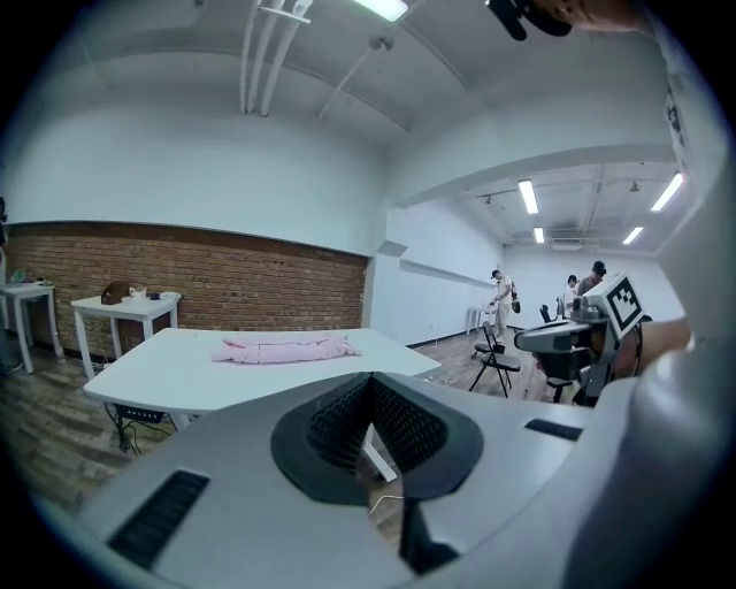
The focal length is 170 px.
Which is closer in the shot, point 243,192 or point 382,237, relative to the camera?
point 243,192

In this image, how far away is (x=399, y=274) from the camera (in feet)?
8.701

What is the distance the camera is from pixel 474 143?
115.7 centimetres

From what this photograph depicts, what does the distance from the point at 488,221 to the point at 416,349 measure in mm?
3951

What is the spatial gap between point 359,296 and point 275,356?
174.1cm

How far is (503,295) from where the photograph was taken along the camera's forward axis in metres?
3.456

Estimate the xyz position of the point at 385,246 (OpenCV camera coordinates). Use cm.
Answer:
(22.7, -53.2, 210.3)

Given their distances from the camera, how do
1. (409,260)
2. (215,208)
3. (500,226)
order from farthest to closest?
1. (500,226)
2. (409,260)
3. (215,208)

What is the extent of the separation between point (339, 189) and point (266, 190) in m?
0.814

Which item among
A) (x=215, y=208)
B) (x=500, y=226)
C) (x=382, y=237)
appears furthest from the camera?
(x=500, y=226)

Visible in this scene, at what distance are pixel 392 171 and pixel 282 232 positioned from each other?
164.8cm

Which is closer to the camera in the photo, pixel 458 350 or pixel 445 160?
pixel 445 160

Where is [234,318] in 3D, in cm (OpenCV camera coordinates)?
(-130.8, 28.0, 144.8)

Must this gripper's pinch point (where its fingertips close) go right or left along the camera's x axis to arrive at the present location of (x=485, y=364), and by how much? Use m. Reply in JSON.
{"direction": "right", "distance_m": 1.222}

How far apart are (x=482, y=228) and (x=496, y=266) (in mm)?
1649

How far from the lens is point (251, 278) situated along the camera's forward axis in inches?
60.14

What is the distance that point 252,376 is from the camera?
16.64 inches

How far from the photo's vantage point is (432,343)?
3.289 m

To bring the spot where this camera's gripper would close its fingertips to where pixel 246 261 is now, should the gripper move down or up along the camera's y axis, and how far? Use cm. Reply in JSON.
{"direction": "up", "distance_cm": 32.7}

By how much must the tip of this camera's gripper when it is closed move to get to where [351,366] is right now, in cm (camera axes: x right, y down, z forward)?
(-6.7, 22.7, 49.2)

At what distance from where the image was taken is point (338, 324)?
212.7 centimetres

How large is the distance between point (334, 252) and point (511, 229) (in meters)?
5.391

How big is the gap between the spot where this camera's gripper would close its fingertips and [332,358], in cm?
59.3

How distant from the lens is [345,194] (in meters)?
1.884

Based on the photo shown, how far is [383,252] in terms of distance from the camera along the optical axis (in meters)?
2.191

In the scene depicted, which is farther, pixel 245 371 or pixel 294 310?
pixel 294 310

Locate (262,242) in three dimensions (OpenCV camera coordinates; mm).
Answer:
(-1049, -477, 1557)
